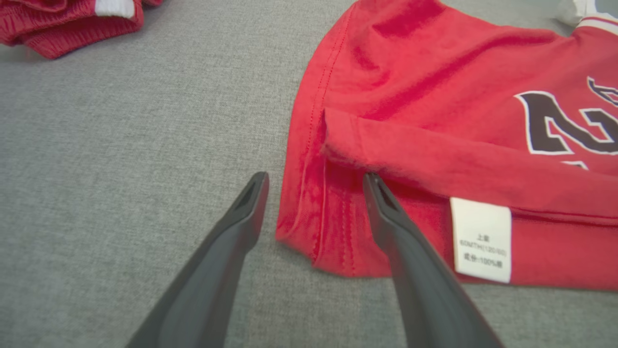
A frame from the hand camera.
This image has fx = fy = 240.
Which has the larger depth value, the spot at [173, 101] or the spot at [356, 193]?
The spot at [173, 101]
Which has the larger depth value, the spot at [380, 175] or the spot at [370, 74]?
The spot at [370, 74]
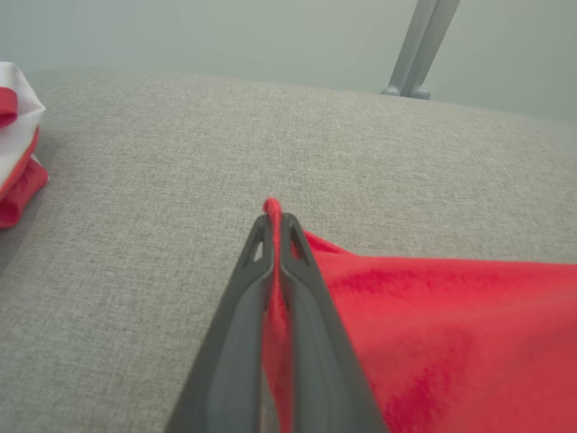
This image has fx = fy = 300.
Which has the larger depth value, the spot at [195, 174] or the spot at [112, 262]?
The spot at [195, 174]
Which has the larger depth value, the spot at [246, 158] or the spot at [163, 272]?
The spot at [246, 158]
